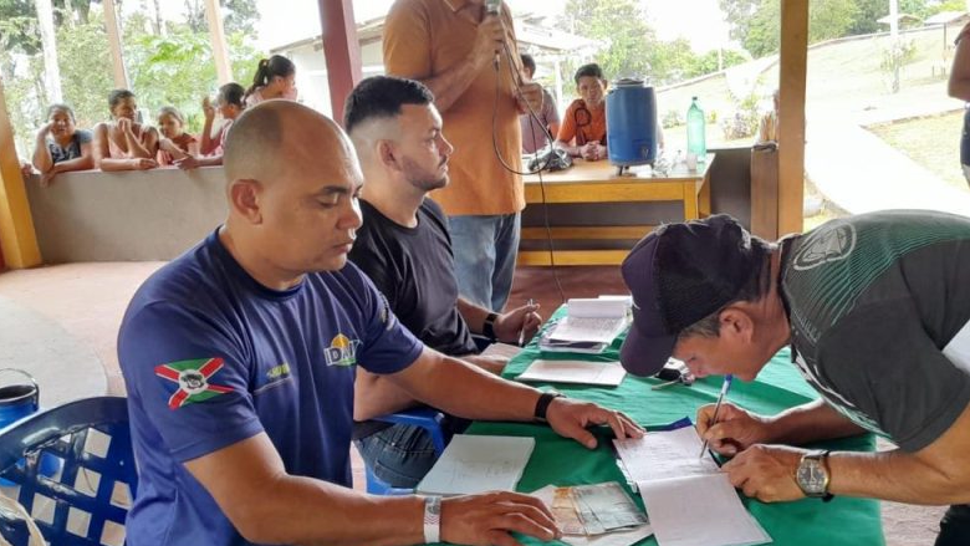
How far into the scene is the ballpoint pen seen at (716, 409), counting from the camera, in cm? About 189.5 cm.
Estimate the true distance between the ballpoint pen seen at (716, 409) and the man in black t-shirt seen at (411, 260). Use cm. About 81.1 cm.
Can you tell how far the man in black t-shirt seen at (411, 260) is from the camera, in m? About 2.425 m.
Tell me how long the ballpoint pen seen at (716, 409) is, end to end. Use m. About 0.140 m.
